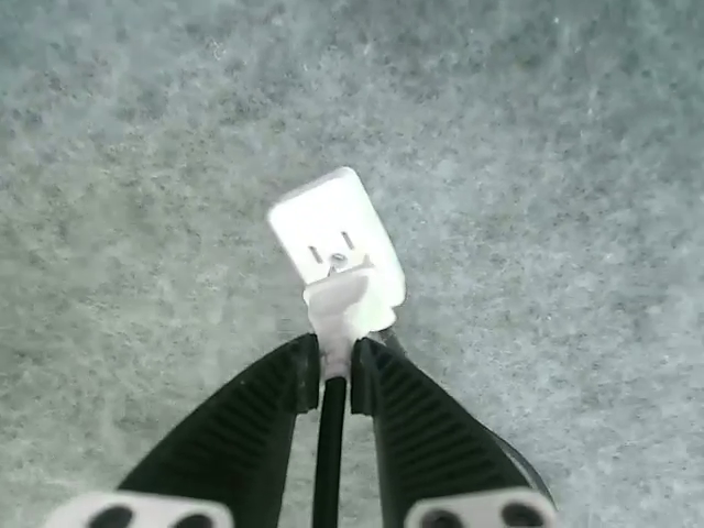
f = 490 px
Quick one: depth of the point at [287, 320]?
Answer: 7.8 inches.
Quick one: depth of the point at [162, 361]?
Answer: 8.4 inches.
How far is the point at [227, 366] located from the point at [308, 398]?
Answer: 4.2 inches.
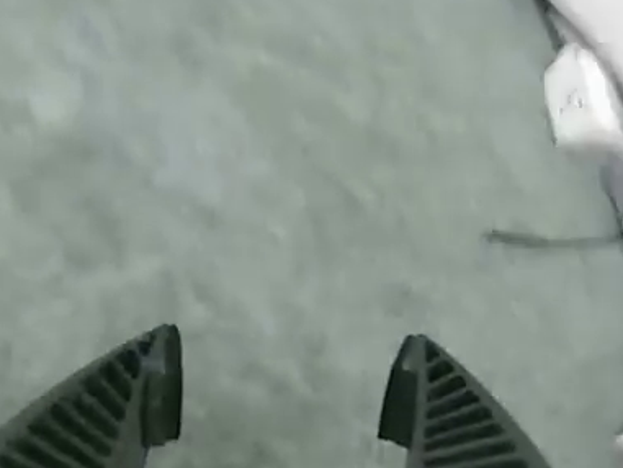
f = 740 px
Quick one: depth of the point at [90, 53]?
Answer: 9.9 inches.
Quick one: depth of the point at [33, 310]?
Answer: 8.5 inches.
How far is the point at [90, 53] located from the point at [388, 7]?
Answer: 6.6 inches.
